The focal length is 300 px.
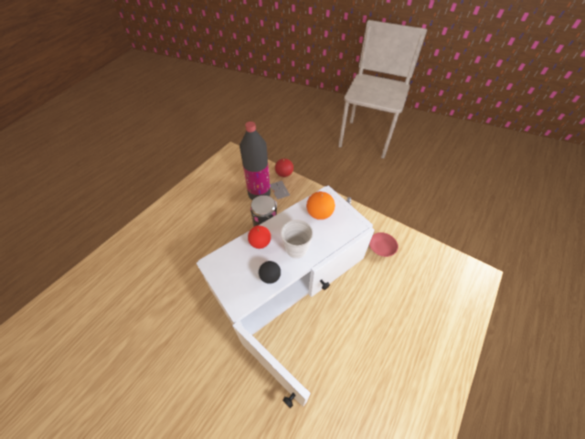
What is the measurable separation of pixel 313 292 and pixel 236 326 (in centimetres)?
27.2

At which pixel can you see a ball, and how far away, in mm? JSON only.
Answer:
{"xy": [270, 272], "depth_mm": 703}

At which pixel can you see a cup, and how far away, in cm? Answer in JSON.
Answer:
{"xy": [296, 237], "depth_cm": 80.6}

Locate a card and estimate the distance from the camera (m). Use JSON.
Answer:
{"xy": [279, 189], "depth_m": 1.159}

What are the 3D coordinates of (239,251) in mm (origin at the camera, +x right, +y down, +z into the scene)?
(-144, 87, 798)

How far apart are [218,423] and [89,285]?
575 mm

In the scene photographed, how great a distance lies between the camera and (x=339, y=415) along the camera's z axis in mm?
719

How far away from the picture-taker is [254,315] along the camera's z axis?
33.45 inches

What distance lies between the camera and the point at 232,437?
0.692m

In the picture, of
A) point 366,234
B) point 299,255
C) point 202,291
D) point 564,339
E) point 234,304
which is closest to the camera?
point 234,304

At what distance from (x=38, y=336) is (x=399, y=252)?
110.2cm

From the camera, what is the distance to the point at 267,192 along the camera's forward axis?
110.7 centimetres

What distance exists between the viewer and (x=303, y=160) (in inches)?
98.66

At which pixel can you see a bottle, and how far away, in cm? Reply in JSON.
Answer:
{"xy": [255, 162], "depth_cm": 96.5}

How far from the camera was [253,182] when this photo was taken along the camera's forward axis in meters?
1.040

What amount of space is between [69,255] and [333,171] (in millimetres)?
1971

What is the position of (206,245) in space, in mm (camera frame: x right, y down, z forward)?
(-294, 89, 1007)

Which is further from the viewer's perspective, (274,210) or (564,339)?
(564,339)

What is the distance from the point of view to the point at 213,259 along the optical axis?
2.575ft

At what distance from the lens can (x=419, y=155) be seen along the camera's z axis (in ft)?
8.368

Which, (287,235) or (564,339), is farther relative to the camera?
(564,339)
